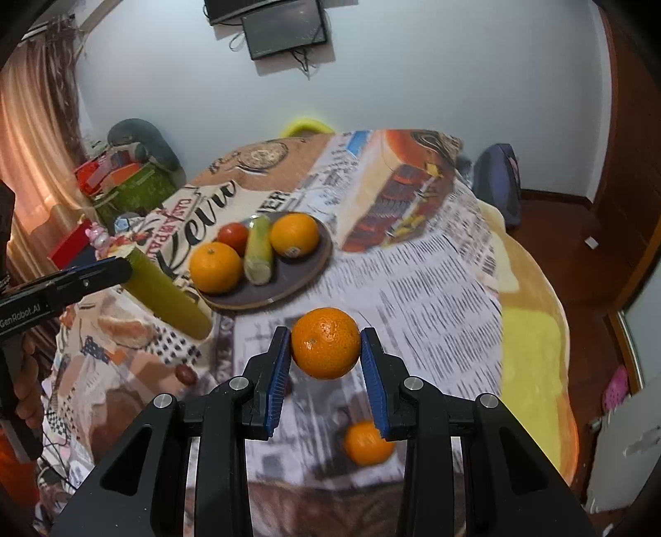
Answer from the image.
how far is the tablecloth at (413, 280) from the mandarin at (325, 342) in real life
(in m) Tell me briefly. Between the mandarin at (325, 342) and the tablecloth at (413, 280), the distance is 0.199 m.
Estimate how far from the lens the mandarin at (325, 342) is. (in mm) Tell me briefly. The mandarin at (325, 342) lies at roughly 105 mm from the camera.
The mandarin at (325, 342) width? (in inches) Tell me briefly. The mandarin at (325, 342) is roughly 1.2 in across.
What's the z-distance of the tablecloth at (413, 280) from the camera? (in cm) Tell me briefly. The z-distance from the camera to the tablecloth at (413, 280) is 27.5 cm.
